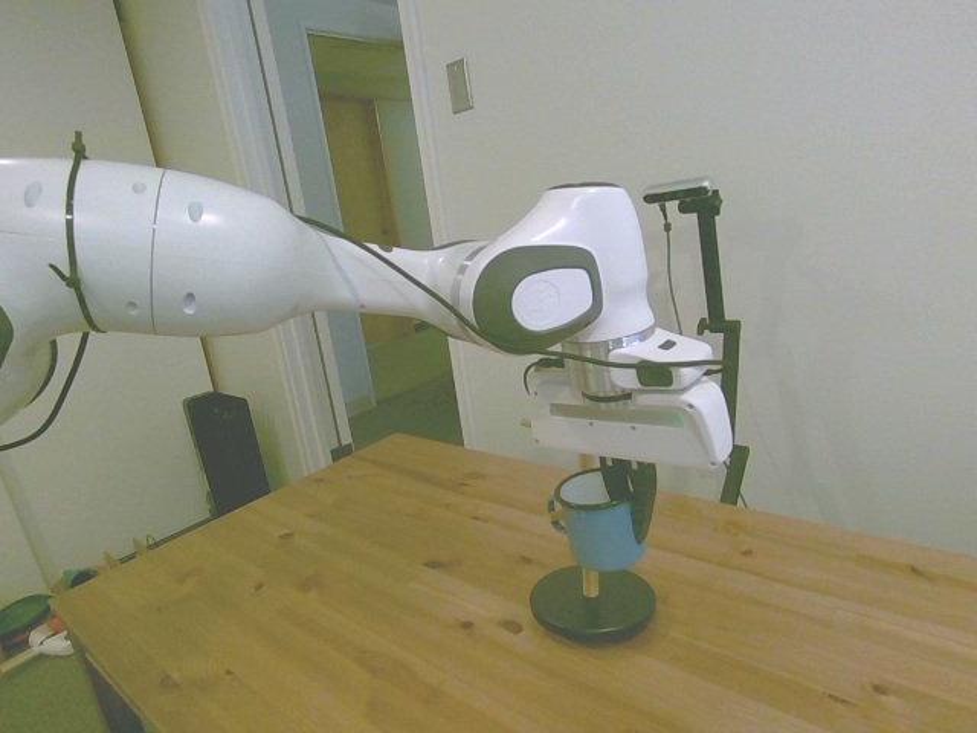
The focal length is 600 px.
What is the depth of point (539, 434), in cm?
62.3
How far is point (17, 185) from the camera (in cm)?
33.7
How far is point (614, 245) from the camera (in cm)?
48.9
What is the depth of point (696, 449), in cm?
51.2
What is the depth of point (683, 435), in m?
0.52
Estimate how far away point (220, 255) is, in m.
0.37
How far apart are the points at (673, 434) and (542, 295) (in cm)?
17.7
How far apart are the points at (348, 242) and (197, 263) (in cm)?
17.2
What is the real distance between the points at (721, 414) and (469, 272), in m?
0.24
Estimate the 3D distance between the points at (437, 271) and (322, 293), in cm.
10.7
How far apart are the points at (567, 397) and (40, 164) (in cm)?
43.8
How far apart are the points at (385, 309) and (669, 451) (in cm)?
28.3
